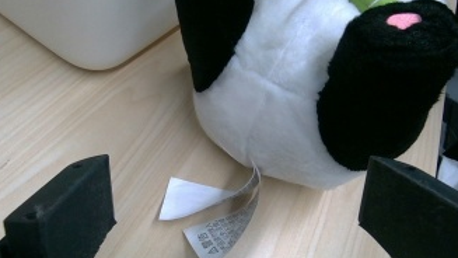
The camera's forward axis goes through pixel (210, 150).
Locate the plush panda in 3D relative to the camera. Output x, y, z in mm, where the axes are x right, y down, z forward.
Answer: (57, -46, 152)
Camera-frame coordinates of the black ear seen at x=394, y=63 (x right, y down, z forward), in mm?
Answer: (70, -33, 115)
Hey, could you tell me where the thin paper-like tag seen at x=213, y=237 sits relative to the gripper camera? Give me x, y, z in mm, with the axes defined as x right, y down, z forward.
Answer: (2, 56, 193)
